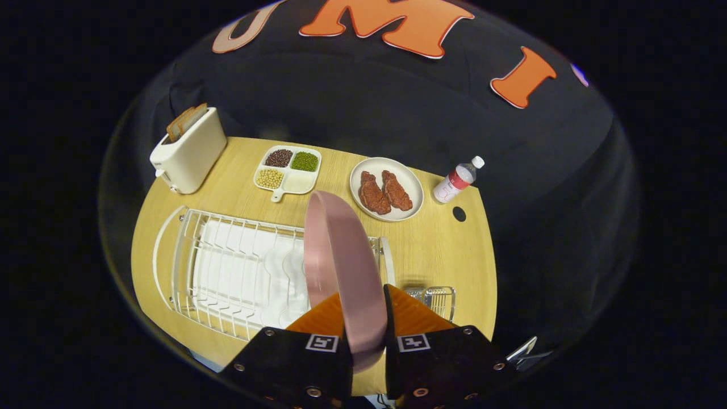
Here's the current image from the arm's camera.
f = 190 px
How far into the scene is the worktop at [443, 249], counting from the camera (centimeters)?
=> ~42.9 cm.
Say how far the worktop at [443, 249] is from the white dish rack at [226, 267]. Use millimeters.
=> ~483 mm.
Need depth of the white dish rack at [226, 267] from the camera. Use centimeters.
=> ~25.7 cm.
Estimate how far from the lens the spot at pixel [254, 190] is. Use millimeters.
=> ~356 mm.
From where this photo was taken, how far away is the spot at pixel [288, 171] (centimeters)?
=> ~39.1 cm.
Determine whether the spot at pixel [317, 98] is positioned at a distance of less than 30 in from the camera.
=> Yes.
